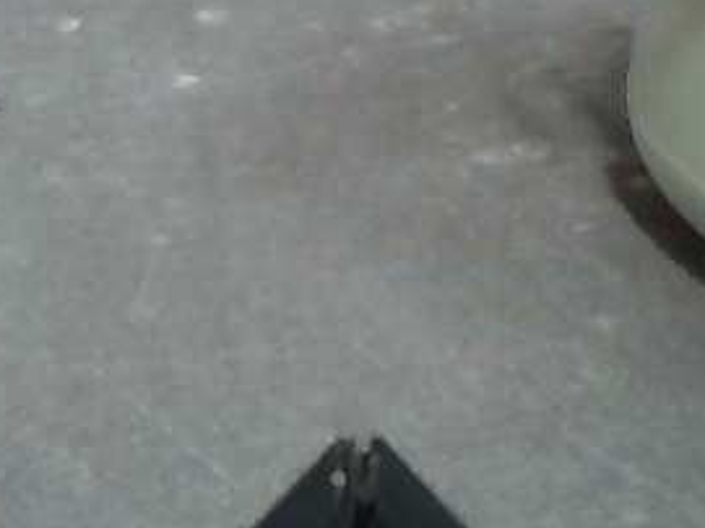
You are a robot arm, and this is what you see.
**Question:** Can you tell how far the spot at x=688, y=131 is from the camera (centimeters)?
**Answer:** 34.8 cm

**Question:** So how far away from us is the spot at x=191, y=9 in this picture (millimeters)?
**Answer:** 558 mm

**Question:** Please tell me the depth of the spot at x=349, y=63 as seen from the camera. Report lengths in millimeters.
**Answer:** 507 mm

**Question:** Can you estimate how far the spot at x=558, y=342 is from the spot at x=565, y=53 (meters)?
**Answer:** 0.208 m

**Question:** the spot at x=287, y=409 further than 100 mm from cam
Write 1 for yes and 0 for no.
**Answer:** 1

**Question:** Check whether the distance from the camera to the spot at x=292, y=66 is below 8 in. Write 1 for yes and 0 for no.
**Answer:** 0

